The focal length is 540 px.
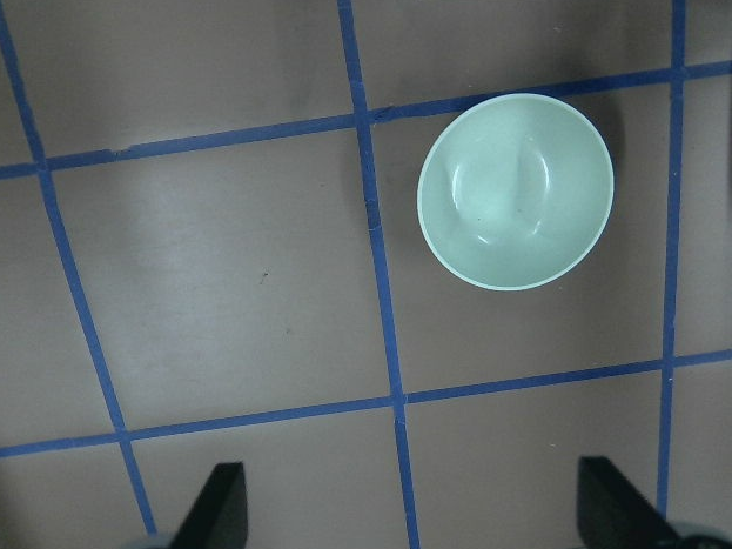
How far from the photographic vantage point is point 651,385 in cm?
48.3

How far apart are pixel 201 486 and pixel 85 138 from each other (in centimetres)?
31.9

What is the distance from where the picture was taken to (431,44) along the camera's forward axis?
1.297 feet

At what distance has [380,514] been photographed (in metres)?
0.518

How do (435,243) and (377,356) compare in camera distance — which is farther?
(377,356)

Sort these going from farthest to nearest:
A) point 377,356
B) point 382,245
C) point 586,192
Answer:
point 377,356 → point 382,245 → point 586,192

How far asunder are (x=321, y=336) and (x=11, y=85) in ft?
0.986

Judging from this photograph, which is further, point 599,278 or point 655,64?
point 599,278

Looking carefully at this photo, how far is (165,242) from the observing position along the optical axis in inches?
17.13

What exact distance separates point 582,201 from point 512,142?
0.068 metres

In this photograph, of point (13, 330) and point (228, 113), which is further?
point (13, 330)

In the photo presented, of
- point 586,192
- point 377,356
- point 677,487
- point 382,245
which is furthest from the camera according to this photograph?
point 677,487

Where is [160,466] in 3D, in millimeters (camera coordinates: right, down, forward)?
(-187, 175, 497)

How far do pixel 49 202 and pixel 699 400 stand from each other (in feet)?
1.897

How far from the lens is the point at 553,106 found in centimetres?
36.0

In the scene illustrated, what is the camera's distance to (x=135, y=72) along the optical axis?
397 millimetres

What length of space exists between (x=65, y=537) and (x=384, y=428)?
325mm

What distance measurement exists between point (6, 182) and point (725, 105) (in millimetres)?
556

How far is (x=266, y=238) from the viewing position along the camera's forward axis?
1.430ft

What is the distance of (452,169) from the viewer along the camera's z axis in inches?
16.39

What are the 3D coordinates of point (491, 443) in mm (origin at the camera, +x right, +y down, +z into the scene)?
(115, 155, 498)

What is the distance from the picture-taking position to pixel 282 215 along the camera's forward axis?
0.431 m

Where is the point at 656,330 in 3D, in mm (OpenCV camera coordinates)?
(252, 49, 467)
